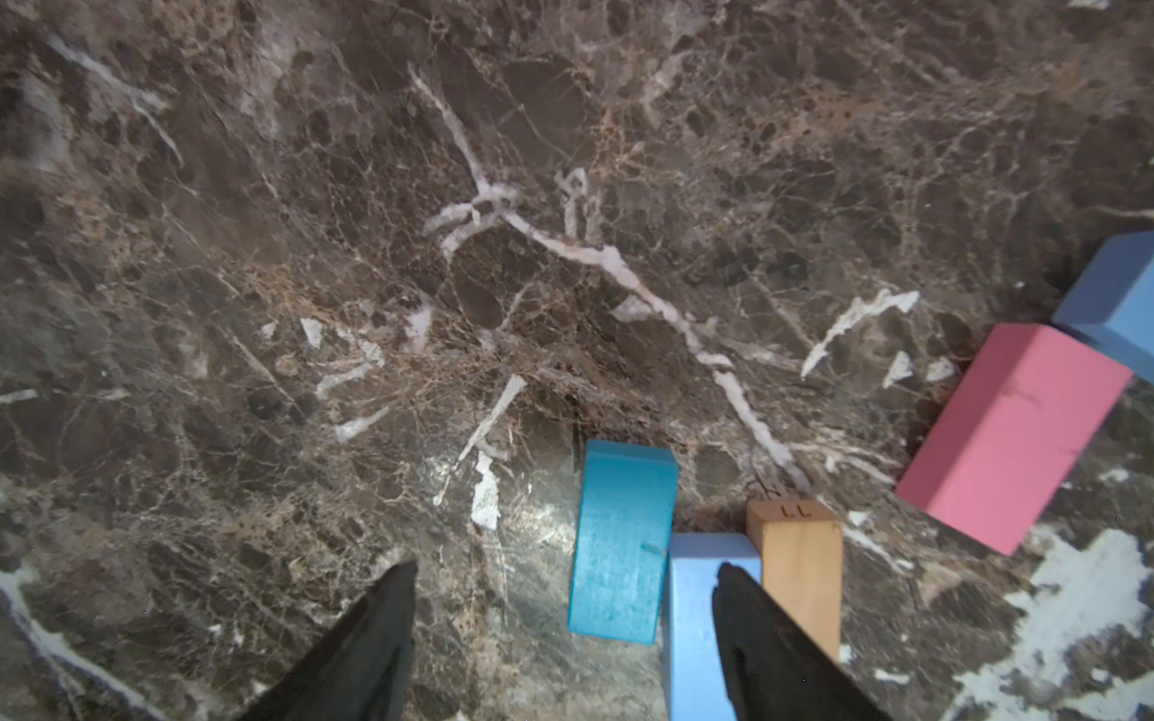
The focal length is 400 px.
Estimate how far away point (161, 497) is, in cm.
15.8
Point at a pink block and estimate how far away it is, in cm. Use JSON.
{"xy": [1040, 389], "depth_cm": 11.6}
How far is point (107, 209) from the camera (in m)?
0.146
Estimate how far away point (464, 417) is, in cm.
14.5
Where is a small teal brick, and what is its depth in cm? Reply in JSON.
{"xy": [631, 474], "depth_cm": 12.9}
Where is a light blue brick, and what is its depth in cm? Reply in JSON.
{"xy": [695, 694], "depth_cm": 13.6}
